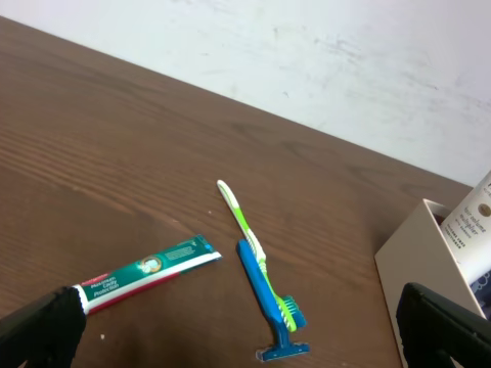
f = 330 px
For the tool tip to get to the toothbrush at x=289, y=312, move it 47 mm to the right, 143 mm down and 129 mm forward.
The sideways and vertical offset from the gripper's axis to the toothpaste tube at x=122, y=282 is 80 mm to the left and 97 mm down.
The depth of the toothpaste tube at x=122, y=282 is 239 mm.
